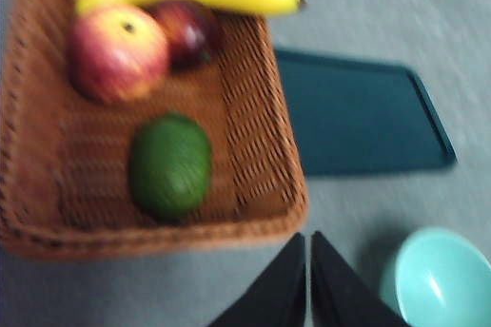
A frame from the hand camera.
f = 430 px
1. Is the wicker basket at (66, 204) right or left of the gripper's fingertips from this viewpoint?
Left
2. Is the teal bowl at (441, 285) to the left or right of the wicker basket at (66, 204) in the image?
Right
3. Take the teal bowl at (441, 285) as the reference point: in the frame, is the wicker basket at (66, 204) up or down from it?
Up
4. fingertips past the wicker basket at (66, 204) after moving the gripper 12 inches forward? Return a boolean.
True
